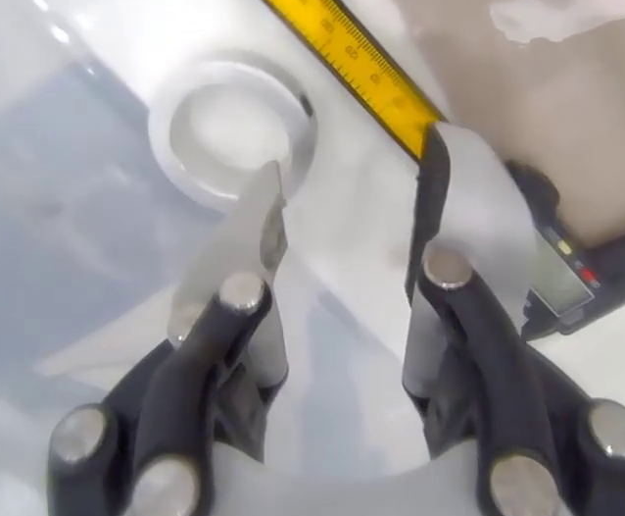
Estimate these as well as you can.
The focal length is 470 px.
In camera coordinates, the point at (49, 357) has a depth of 230 millimeters.
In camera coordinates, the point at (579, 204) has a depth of 155 millimeters.
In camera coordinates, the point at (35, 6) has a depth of 134 millimeters.
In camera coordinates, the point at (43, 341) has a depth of 224 millimeters.
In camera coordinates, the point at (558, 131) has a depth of 140 millimeters.
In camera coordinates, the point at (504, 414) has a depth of 69 millimeters.
